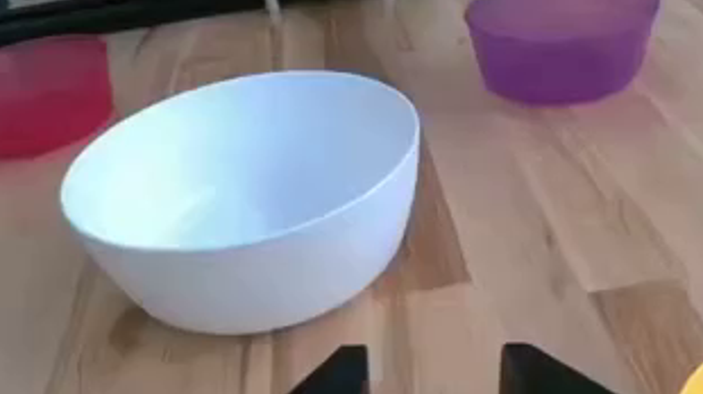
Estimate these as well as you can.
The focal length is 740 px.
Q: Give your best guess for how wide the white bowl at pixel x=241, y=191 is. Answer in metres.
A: 0.133 metres.
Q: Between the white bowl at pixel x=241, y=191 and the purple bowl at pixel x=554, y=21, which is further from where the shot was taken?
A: The purple bowl.
